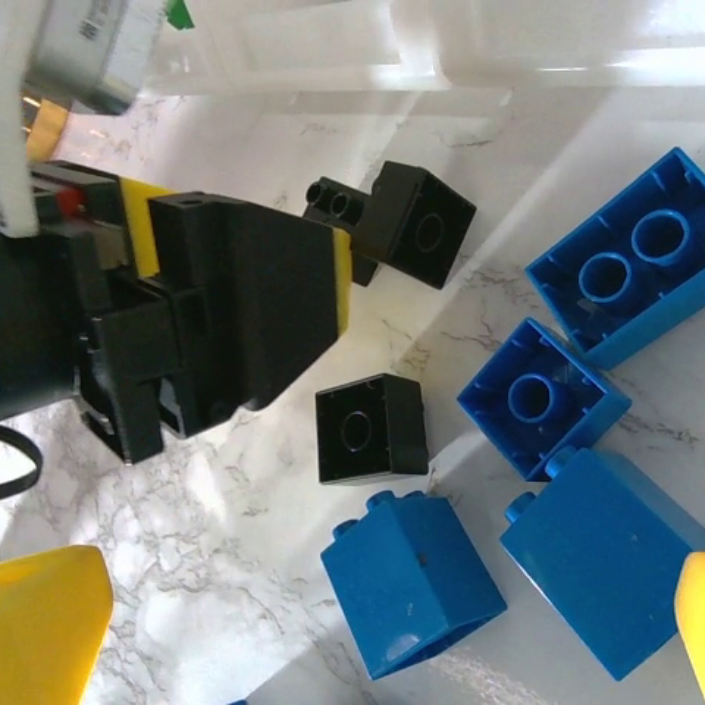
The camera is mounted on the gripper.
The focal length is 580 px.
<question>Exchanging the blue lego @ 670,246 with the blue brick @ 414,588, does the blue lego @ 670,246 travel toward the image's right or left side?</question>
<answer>left</answer>
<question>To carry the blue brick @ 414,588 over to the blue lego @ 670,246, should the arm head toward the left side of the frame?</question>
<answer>no</answer>
